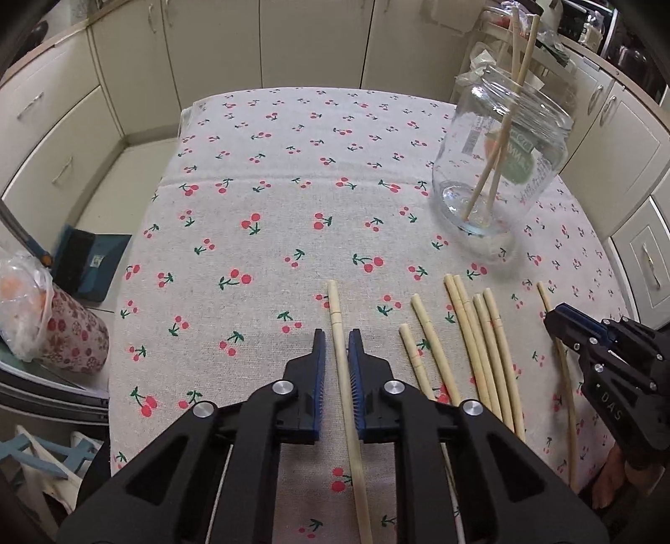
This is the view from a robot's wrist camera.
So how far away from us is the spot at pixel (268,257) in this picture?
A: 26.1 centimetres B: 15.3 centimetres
B

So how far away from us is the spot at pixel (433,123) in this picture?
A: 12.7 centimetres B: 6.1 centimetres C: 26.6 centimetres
C

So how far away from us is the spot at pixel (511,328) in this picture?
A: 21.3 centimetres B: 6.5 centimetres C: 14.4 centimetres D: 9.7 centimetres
C

